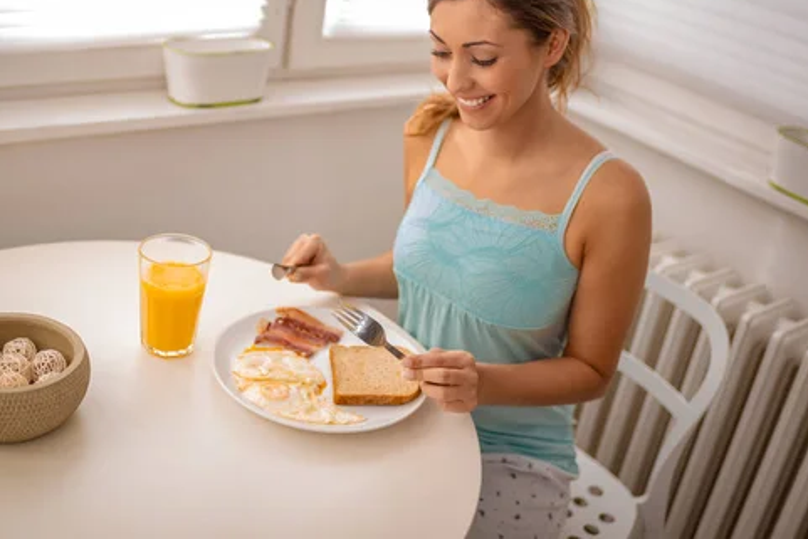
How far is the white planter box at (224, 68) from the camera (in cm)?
179.7
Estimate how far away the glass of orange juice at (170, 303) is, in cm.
121.7
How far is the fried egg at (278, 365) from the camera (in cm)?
122.8
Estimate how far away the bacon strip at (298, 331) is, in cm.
130.7
